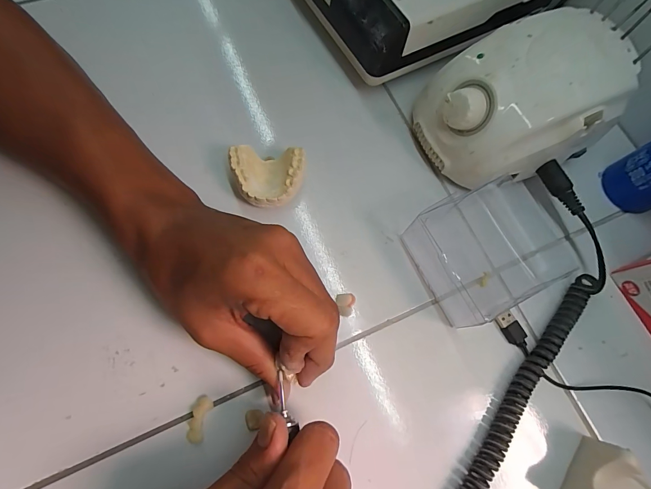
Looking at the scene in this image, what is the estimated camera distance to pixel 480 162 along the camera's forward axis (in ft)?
0.823

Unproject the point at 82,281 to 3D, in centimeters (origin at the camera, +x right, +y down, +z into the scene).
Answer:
(-18.2, 2.8, 24.8)

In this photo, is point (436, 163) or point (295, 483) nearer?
point (295, 483)

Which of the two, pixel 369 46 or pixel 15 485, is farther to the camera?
pixel 369 46

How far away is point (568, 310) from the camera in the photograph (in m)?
0.248

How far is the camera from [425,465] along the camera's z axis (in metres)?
0.221

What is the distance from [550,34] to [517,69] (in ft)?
0.118

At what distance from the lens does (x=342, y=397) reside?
23.2cm

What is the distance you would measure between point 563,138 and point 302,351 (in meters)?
0.235

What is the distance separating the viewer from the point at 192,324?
18.8 cm

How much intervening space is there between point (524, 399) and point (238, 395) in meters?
0.195

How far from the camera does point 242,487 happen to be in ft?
0.541

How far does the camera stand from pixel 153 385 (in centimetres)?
22.4

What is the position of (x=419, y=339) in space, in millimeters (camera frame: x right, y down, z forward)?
(70, 71, 247)

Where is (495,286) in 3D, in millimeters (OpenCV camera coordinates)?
(135, 33, 264)

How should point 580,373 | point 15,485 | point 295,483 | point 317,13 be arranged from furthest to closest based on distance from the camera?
point 317,13
point 580,373
point 15,485
point 295,483

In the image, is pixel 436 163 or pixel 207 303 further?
pixel 436 163

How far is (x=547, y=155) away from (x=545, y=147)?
0.018 meters

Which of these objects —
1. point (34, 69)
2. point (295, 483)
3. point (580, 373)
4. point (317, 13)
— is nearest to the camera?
point (295, 483)

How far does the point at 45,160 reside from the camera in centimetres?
23.2

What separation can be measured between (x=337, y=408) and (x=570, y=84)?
27.3cm

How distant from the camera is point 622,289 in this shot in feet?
0.872

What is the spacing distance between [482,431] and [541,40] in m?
0.275
